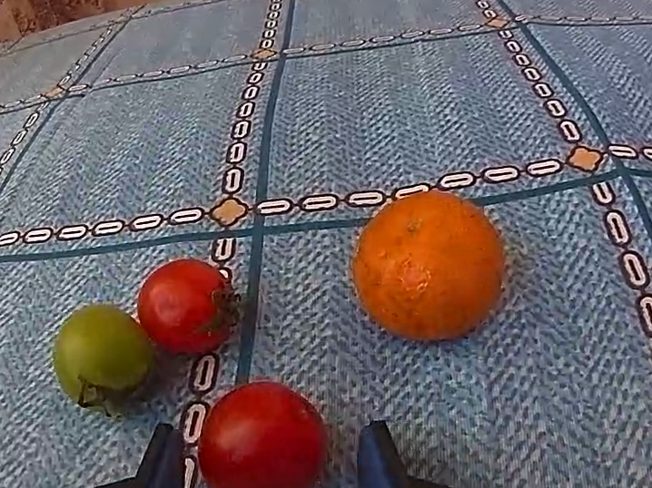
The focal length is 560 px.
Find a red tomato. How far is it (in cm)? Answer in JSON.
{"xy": [261, 443], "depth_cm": 11.2}
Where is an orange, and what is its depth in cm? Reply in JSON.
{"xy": [428, 263], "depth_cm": 12.5}
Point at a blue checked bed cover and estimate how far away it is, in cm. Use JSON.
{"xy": [458, 77], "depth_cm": 21.8}
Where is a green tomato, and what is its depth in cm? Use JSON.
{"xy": [103, 352], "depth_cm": 13.7}
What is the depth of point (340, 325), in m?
0.154
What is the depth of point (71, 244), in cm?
20.1
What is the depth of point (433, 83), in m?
0.218
